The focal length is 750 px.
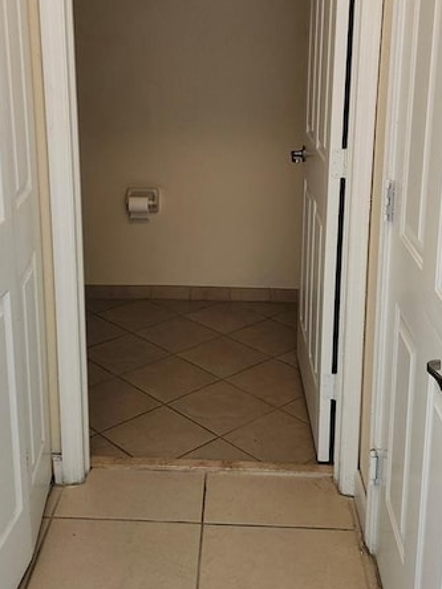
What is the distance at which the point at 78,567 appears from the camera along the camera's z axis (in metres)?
2.25

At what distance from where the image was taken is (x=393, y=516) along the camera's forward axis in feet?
6.71

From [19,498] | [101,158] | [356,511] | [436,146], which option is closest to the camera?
[436,146]

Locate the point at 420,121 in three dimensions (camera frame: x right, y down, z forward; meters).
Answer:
(0.44, -0.39, 1.67)

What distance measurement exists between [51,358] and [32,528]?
503mm

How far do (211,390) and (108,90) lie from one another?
5.24 ft

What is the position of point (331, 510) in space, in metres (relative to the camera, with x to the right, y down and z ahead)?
(0.35, 0.67, 2.50)

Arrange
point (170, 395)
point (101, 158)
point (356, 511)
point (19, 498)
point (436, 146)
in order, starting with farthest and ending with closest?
point (101, 158) → point (170, 395) → point (356, 511) → point (19, 498) → point (436, 146)

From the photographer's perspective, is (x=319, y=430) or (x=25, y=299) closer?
(x=25, y=299)

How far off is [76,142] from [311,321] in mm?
1149

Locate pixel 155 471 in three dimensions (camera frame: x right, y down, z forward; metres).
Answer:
(-0.23, 0.60, 2.66)

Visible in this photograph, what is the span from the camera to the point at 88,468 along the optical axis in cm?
265

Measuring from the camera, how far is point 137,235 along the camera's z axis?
3.98m

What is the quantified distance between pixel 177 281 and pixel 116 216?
1.59 ft

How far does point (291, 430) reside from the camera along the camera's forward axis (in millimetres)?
2923

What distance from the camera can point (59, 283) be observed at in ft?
7.67

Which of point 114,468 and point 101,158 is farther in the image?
point 101,158

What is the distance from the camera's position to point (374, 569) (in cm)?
227

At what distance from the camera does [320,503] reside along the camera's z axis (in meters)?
2.53

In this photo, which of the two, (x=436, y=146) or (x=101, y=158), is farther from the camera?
(x=101, y=158)

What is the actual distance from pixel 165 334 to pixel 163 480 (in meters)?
1.16

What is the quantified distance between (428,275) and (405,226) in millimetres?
255

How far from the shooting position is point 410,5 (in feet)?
5.74
